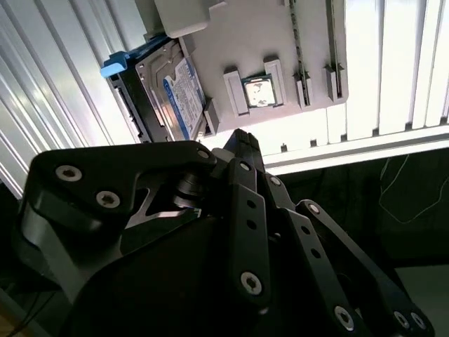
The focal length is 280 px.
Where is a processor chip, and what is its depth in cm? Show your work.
Pixel: (258, 91)
Endpoints: (256, 76), (262, 107)
Size in pixels = √((262 - 256)² + (107 - 76)²) = 32 px
True size ≈ 3.6 cm
Depth = focal length · true size / size in pixels = 280 · 3.6 / 32 = 31.5 cm
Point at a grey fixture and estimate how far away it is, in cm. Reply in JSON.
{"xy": [280, 41], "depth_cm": 30.2}
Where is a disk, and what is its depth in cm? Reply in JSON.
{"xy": [184, 91], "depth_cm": 26.7}
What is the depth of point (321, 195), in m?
1.39
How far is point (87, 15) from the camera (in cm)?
30.7
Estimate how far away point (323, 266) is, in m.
0.08
